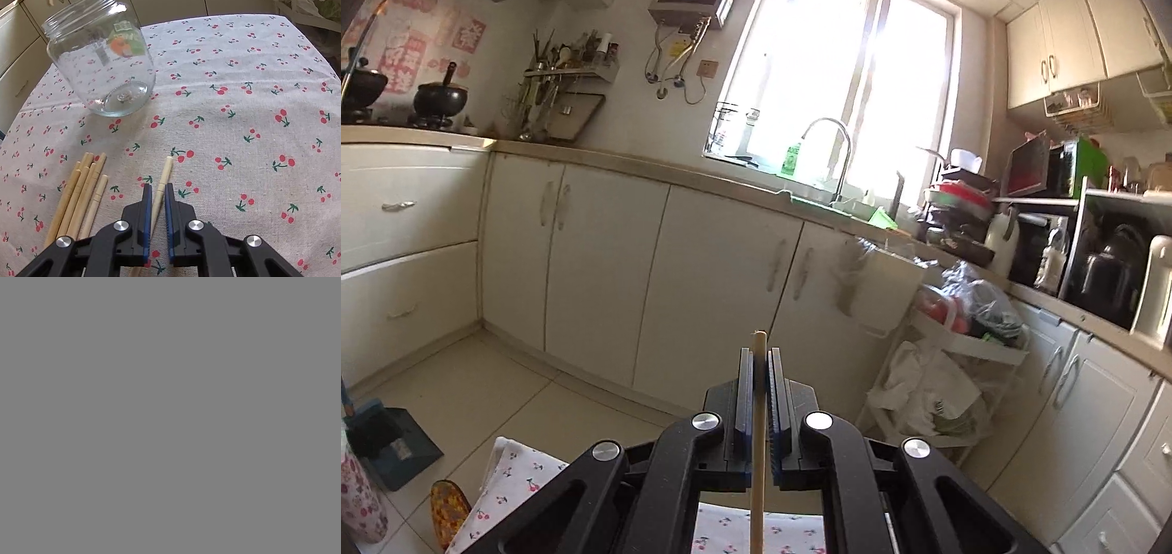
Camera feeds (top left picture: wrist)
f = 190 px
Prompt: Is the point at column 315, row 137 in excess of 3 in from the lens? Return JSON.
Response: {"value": true}

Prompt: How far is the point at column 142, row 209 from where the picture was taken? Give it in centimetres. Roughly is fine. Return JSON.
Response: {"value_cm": 9}

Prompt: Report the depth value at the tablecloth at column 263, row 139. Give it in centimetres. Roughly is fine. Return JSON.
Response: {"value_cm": 13}

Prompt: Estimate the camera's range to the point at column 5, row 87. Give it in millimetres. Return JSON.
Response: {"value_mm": 764}

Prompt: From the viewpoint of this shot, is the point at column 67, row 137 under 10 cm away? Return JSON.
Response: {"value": false}

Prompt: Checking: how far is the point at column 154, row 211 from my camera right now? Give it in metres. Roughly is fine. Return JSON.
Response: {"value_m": 0.12}

